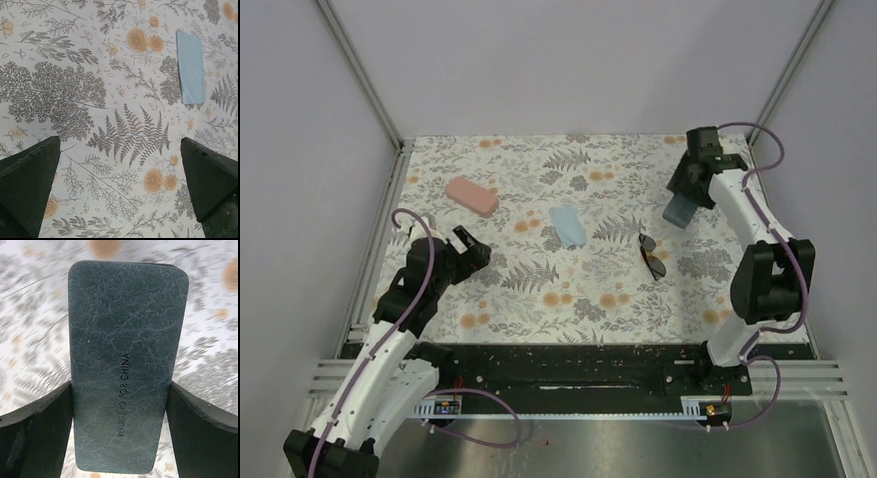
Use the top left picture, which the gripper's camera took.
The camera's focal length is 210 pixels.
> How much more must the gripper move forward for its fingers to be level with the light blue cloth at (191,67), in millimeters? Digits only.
254
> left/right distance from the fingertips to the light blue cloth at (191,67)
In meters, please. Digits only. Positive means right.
0.138
